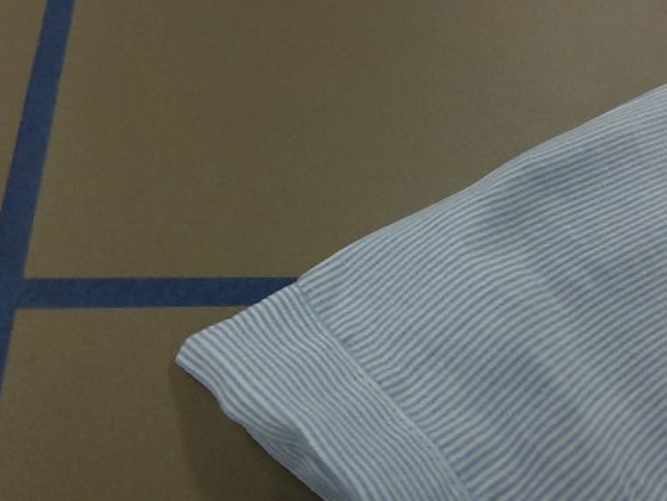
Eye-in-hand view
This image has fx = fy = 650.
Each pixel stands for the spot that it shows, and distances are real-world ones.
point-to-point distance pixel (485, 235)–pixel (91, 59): 157mm.
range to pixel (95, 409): 179mm.
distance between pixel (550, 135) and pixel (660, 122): 55mm.
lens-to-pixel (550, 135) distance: 261mm.
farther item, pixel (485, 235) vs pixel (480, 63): Pixel (480, 63).
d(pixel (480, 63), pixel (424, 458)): 176mm.
